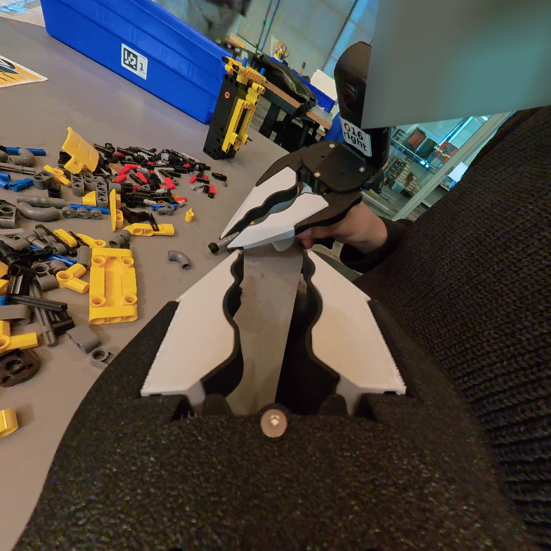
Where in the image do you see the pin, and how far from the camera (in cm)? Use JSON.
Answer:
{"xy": [219, 245], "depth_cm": 21.6}

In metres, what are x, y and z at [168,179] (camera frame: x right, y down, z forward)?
(-0.118, -0.107, 0.256)

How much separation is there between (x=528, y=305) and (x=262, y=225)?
0.600 ft

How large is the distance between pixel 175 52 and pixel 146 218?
351mm

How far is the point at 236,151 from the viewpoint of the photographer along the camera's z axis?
0.392 metres

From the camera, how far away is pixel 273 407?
0.136 m

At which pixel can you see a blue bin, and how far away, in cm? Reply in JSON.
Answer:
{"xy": [134, 44], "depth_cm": 36.9}

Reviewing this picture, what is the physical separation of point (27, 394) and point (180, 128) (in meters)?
0.400

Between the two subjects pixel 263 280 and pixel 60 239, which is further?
pixel 263 280

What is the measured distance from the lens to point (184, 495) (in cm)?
4.2

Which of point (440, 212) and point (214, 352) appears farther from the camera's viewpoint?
point (440, 212)

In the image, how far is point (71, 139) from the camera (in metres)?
0.193

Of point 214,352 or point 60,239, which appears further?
point 60,239

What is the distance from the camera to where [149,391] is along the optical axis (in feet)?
0.203

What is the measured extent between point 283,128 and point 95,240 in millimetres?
1905

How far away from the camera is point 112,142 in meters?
0.261

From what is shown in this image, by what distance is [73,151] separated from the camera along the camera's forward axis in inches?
7.46

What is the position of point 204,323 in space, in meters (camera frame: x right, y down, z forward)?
(-0.026, 0.017, 0.083)

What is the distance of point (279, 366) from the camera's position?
0.564 feet
